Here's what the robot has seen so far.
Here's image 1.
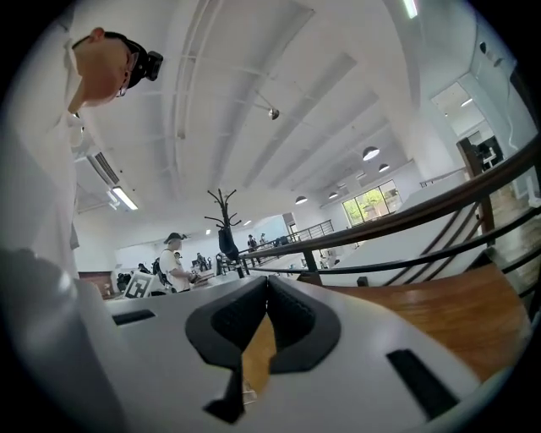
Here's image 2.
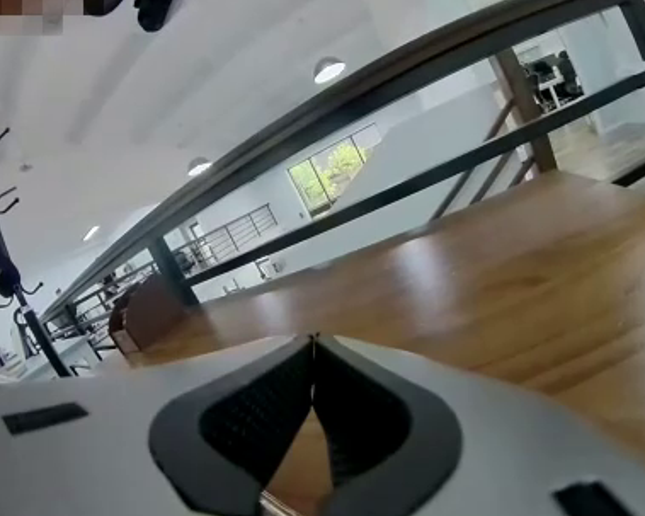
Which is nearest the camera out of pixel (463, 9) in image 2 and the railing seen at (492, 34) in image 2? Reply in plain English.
The railing seen at (492, 34) in image 2 is the nearer one.
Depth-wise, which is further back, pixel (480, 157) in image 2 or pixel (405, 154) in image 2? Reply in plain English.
Pixel (405, 154) in image 2 is the farther one.
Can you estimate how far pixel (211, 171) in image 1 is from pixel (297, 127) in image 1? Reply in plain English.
Around 9.8 ft.
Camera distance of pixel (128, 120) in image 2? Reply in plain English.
12.2 ft or so.
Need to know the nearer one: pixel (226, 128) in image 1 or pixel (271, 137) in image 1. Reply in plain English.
I'd say pixel (226, 128) in image 1.
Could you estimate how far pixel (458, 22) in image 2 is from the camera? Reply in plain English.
It's about 1.0 ft away.
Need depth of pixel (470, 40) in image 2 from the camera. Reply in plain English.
I'd say 1.1 ft.
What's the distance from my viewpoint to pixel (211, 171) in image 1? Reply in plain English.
Roughly 12.9 ft.
